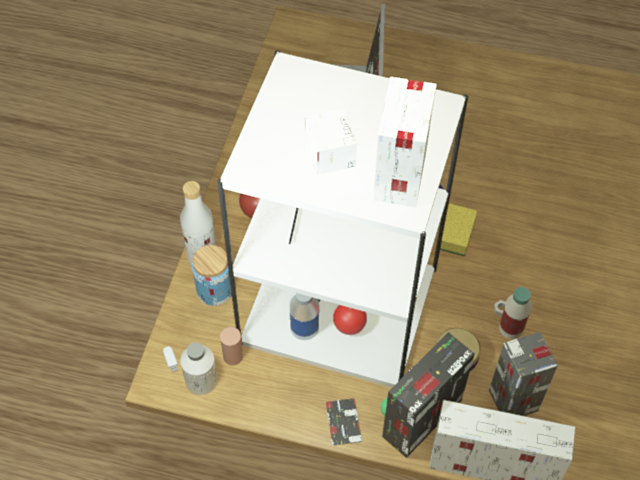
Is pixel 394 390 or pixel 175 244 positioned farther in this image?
pixel 175 244

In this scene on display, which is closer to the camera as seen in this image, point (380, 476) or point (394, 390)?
point (394, 390)

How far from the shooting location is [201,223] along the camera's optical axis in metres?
2.02

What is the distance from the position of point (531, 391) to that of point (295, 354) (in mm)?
438

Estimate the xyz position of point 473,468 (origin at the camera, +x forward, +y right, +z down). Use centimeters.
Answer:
(187.1, 26.5, 39.5)

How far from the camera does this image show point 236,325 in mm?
1973

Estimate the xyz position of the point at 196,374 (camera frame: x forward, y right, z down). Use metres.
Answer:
(1.916, -0.219, 0.238)

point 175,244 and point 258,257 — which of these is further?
point 175,244

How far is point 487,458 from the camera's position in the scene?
71.74 inches

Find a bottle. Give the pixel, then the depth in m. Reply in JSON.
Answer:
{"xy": [196, 221], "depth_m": 2.009}

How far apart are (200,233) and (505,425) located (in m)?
0.67

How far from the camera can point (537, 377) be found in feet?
6.00

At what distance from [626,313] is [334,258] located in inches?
24.81

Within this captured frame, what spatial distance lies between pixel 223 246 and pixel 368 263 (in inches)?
17.17

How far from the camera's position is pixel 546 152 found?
90.43 inches

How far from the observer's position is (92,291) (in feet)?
9.84

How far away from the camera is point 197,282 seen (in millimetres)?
2032

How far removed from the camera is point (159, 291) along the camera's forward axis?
118.14 inches
